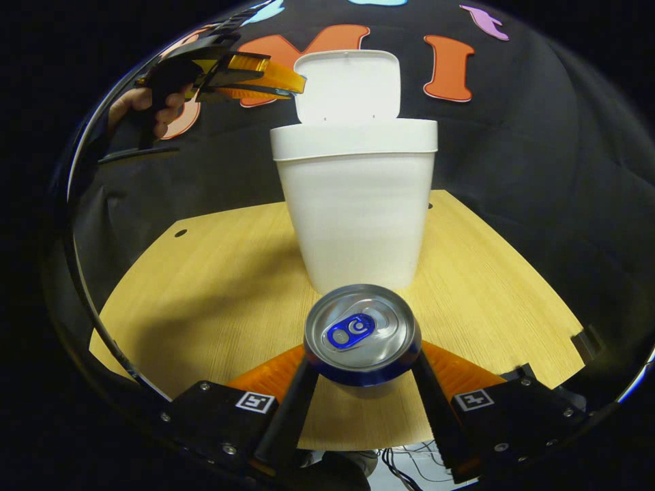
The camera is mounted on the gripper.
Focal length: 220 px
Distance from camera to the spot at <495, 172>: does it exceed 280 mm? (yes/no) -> Yes
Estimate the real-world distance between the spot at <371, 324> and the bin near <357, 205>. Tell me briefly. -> 135 mm
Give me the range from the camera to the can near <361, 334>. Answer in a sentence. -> That's 98 mm.
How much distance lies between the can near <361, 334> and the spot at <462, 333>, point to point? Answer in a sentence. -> The distance is about 179 mm.
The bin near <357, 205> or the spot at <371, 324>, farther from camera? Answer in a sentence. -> The bin near <357, 205> is deeper.
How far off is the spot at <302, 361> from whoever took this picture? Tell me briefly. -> Depth: 114 mm.
